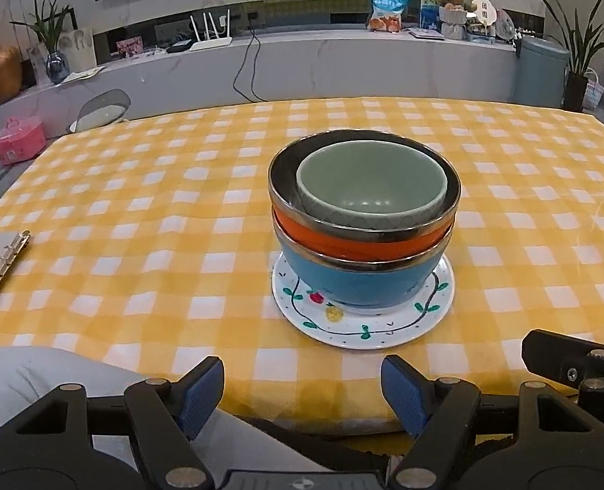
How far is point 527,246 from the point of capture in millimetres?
328

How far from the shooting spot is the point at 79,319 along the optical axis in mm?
291

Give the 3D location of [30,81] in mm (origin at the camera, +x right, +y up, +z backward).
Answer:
(-1621, 1013, -1780)

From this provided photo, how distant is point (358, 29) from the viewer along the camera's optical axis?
67.66 inches

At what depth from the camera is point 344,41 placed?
156.9 cm

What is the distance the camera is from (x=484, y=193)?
397 millimetres

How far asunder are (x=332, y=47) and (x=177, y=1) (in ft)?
2.75

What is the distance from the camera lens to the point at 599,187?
1.331 ft

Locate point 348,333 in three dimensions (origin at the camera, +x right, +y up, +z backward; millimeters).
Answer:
(32, -60, -263)

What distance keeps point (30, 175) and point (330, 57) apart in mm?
1432

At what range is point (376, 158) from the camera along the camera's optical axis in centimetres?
26.0

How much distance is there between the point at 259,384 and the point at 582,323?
26.0cm

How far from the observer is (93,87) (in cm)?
164.9

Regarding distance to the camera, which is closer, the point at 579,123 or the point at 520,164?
the point at 520,164

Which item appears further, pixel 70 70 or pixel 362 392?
pixel 70 70

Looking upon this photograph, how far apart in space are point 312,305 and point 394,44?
5.424 ft

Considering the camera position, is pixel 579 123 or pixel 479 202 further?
pixel 579 123
